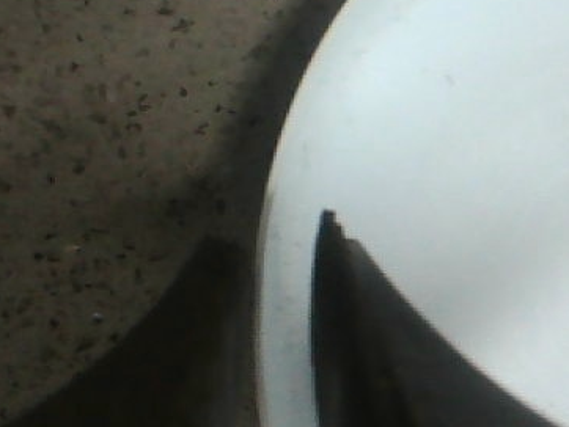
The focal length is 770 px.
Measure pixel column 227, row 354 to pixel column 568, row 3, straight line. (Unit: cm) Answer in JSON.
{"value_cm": 11.8}
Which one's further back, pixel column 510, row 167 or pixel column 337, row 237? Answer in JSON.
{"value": "pixel column 510, row 167"}
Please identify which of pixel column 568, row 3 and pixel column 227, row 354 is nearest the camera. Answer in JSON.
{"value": "pixel column 227, row 354"}
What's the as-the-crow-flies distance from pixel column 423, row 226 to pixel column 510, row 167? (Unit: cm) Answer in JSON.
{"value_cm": 2.5}
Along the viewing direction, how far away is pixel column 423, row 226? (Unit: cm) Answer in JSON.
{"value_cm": 15.8}
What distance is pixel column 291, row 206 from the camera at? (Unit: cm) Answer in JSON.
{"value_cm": 14.7}
